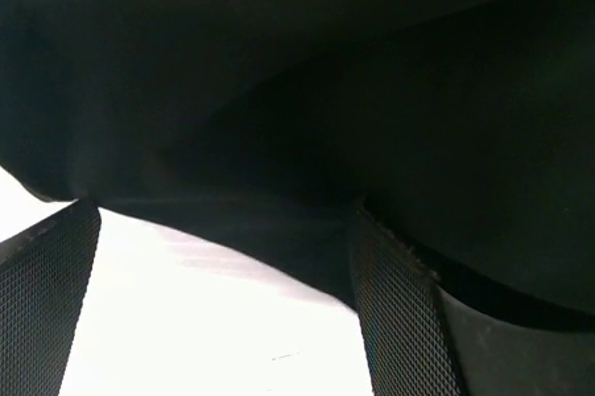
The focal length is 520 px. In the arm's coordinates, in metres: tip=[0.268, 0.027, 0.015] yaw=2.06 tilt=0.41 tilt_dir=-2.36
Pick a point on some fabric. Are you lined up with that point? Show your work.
Fabric: at (280, 27)
Where the gripper would land: (220, 204)
Error right in the image ~ 0.015 m
Error up in the image ~ 0.053 m
Image right, in the arm's axes = (cos(yaw), sin(yaw)) = (cos(2.06), sin(2.06)) = (-0.470, 0.883)
Image up, in the arm's axes = (-sin(yaw), cos(yaw)) = (-0.883, -0.470)
Move = error right * image right + error up * image up = 0.015 * (-0.470, 0.883) + 0.053 * (-0.883, -0.470) = (-0.054, -0.012) m
New position = tip + move = (0.268, 0.027) + (-0.054, -0.012) = (0.214, 0.015) m
Length of the move = sqrt((-0.054)**2 + (-0.012)**2) = 0.055 m
Lined up (within 0.02 m)? 0.055 >= 0.02, so no
